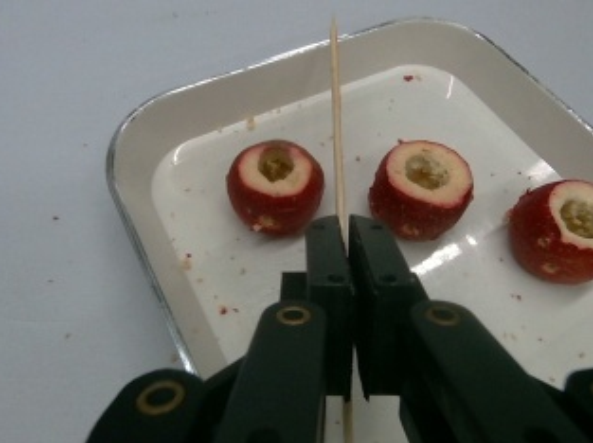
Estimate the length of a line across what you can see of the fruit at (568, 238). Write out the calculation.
Actual size: about 3.0 cm
Edges: (568, 180), (568, 283)
Size in the image = 283 - 180 = 103 px
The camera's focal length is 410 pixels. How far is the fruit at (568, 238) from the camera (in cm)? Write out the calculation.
Depth = focal length * actual size / size in the image = 410 * 3.0 / 103 = 11.9 cm
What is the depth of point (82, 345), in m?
0.112
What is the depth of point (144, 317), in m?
0.117
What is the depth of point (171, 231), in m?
0.128
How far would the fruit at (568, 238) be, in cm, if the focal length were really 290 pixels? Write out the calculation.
Depth = focal length * actual size / size in the image = 290 * 3.0 / 103 = 8.4 cm
